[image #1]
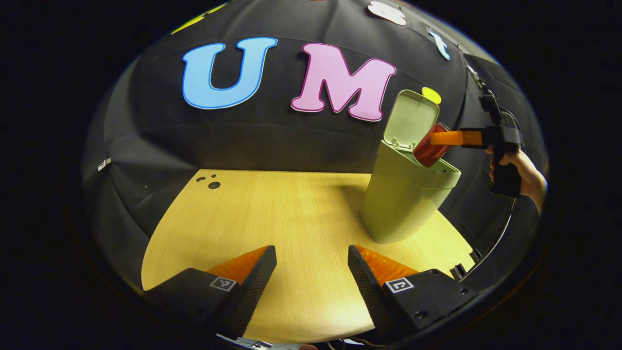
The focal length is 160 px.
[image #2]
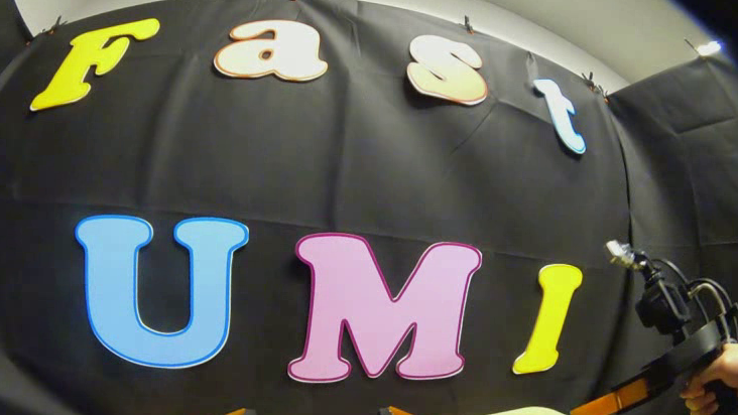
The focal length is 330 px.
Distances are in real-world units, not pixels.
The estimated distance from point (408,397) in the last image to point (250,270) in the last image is 416 mm.
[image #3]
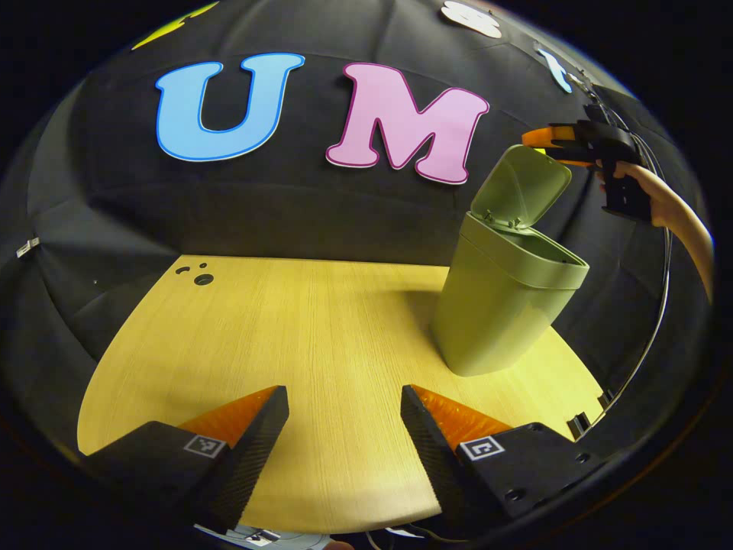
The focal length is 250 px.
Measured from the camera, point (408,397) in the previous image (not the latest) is 527 mm away.
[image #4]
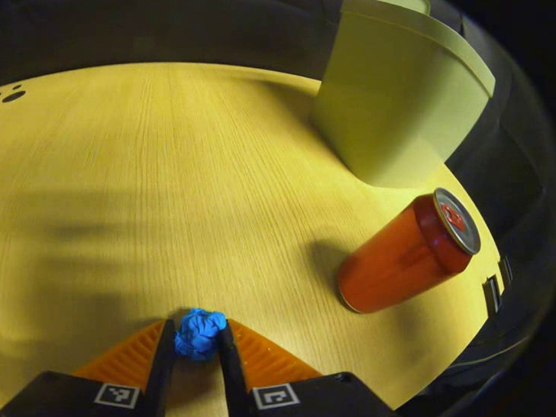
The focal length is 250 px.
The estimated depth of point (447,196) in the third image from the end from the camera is 617 mm.
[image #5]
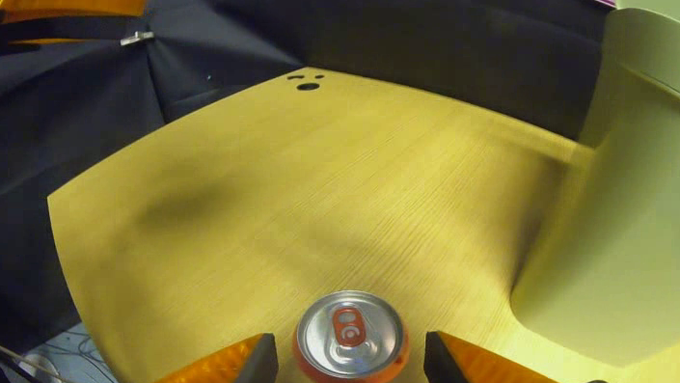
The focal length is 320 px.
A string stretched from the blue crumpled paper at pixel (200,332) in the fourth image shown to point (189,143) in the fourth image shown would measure 214 mm.
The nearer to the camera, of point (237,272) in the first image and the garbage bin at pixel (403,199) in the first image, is point (237,272) in the first image.
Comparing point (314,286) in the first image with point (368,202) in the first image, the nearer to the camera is point (314,286) in the first image.
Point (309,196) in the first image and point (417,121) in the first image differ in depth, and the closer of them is point (417,121) in the first image.
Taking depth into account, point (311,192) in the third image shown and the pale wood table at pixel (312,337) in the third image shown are 350 mm apart.
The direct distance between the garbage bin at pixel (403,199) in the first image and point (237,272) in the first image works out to 342 mm.
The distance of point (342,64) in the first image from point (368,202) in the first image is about 516 mm.
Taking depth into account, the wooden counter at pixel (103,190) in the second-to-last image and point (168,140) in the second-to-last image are 102 mm apart.
